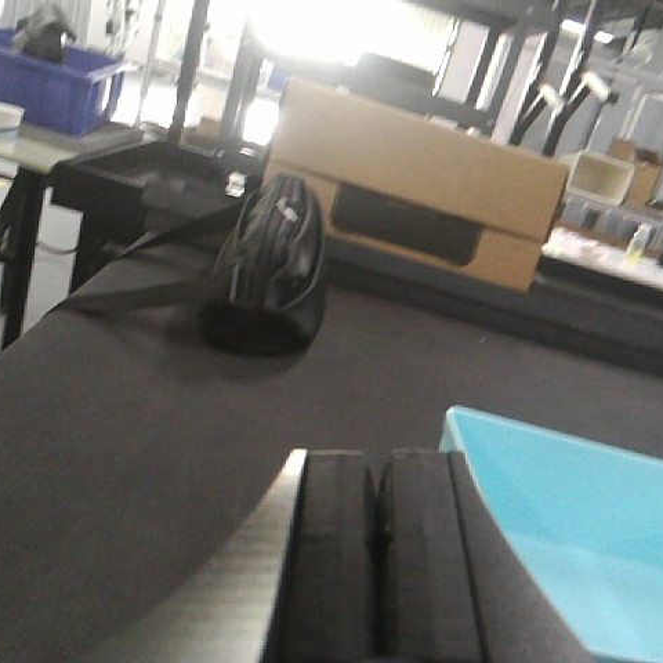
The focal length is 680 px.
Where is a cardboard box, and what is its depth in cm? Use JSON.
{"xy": [457, 185], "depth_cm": 105.8}
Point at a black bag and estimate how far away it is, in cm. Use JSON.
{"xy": [264, 289], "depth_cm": 70.8}
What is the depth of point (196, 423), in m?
0.60
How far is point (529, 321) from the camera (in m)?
1.10
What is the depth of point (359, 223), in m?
1.06
